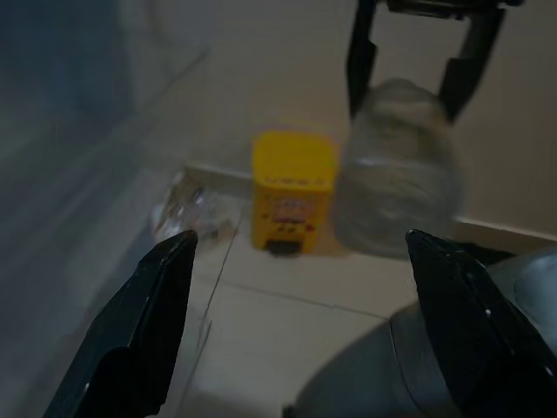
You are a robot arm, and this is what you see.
Distance between point (506, 339) and the yellow box at (294, 187) please
Answer in a sentence. It comes to 0.802 metres.
Tell me the distance from the camera to point (182, 293). Tell me briefly. Somewhere near 0.093 metres.
Find the distance between the yellow box at (294, 187) and the camera. Tell me briefly. Somewhere near 0.865 metres.
From the viewpoint of this shot, is point (115, 312) under 0.06 metres away? No
Give me the depth of point (311, 202). Answer in a sentence. Its depth is about 0.898 metres.
How far does the camera sit from point (506, 339)? Answer in a sentence. It's 0.068 metres away.
how far is it point (182, 293) to point (277, 326)
Tell me briefly. ~0.830 metres
What is the depth value of point (277, 326)? Tell me briefly. Approximately 0.877 metres.
